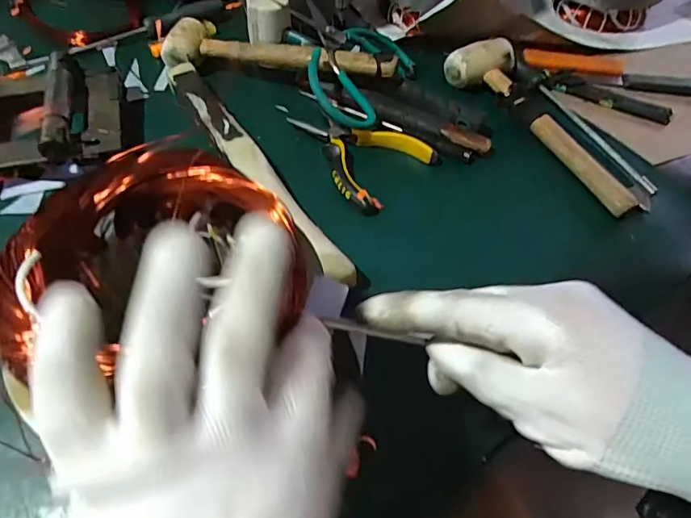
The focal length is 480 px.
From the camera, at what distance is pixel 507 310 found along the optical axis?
20.2 cm

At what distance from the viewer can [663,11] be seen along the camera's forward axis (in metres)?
0.75

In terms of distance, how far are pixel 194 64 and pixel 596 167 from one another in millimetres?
435

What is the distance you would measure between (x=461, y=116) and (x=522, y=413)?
370 mm

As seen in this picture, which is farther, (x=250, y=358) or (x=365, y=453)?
(x=365, y=453)

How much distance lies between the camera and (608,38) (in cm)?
63.9

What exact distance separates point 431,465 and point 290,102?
453 mm

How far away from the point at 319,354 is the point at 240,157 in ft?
1.01

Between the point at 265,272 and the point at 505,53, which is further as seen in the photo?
the point at 505,53

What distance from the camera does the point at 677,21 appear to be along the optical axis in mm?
710

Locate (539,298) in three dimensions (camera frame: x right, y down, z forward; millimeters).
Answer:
(82, 16, 202)

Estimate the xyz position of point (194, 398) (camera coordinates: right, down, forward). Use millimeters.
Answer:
(-48, 45, 153)

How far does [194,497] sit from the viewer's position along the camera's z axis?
148 mm

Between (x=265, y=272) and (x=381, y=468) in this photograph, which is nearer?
(x=265, y=272)

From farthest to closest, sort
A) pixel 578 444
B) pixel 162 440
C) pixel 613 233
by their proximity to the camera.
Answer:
1. pixel 613 233
2. pixel 578 444
3. pixel 162 440

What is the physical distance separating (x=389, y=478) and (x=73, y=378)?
1.671 ft

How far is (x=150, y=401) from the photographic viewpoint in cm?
14.1

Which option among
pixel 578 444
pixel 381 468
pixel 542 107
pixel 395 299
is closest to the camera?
pixel 578 444

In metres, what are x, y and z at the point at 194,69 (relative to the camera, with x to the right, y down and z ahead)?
(-0.163, -0.205, 0.519)

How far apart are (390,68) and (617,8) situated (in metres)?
0.39

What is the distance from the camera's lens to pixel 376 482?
58.2 centimetres

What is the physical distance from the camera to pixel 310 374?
0.573 ft

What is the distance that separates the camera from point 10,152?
43.4 cm
